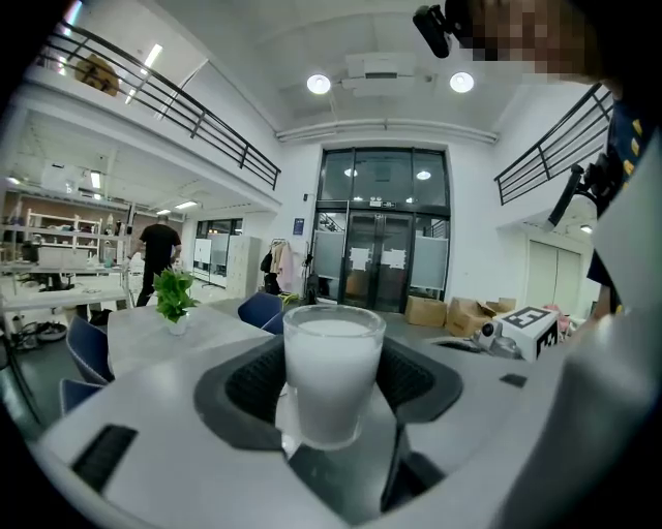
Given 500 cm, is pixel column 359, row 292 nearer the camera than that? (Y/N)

Y

